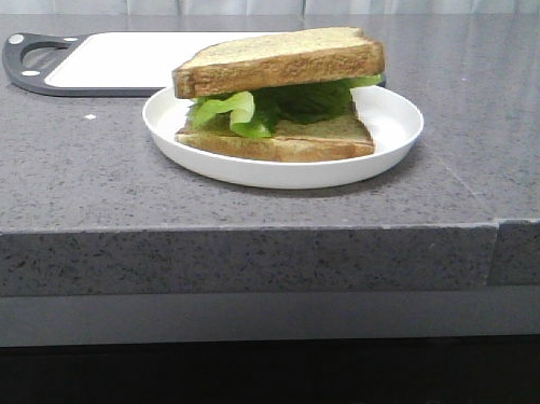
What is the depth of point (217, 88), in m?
0.297
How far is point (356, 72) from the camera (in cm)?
28.1
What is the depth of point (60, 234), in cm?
26.0
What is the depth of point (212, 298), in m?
0.302
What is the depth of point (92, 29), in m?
0.851
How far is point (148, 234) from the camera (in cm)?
26.2
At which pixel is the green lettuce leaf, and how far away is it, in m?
(333, 102), 0.340 m
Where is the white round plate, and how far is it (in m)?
(391, 117), 0.376 m
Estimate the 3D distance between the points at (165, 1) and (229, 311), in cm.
63.7
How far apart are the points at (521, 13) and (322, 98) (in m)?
0.722
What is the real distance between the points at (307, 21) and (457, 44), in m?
0.269
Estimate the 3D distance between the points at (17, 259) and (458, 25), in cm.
83.8
